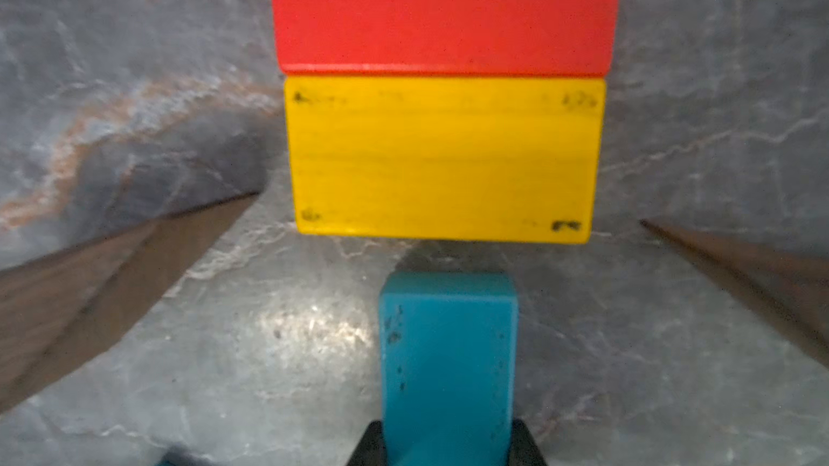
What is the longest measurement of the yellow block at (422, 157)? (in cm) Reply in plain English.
The true length of the yellow block at (422, 157), not its pixel size, is 5.8 cm.
